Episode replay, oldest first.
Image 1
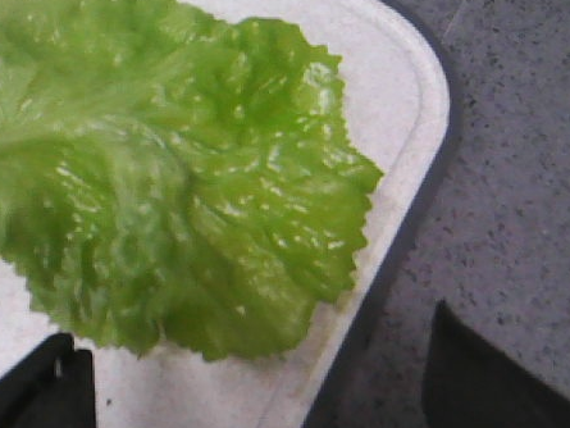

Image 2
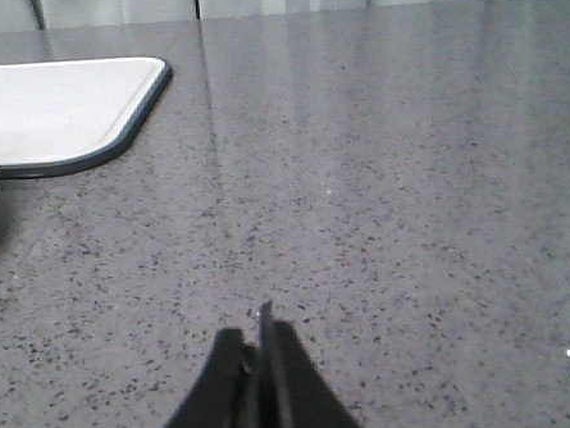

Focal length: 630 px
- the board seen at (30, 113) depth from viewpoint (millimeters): 467
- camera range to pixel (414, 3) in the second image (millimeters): 740
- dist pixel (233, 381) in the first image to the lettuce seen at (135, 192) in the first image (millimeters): 56
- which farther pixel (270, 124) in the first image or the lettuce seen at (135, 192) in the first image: pixel (270, 124) in the first image
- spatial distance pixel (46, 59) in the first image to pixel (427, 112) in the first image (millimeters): 121
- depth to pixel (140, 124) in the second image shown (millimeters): 440
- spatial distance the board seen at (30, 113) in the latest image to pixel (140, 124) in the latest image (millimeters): 95
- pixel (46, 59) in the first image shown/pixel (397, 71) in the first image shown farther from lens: pixel (397, 71) in the first image shown
